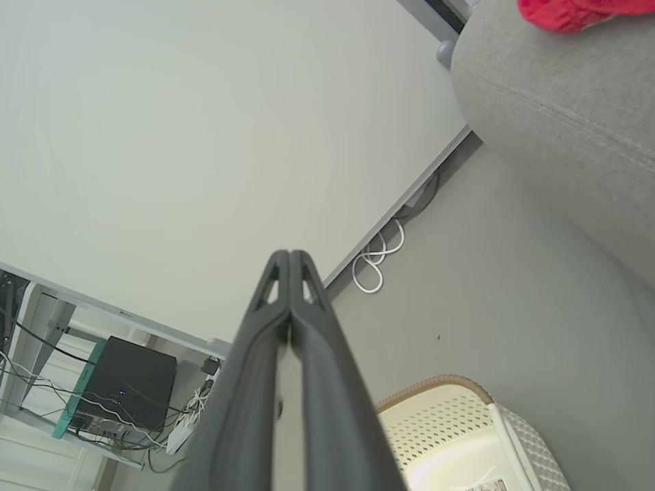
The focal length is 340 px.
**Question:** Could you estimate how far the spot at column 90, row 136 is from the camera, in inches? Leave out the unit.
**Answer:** 24.0

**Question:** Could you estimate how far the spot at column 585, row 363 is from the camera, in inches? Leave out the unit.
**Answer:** 17.8

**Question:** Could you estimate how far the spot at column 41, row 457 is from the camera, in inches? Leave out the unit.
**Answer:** 77.4

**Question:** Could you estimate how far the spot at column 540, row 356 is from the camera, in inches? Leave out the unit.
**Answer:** 19.6

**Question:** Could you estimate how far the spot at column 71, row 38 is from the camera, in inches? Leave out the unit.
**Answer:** 20.2

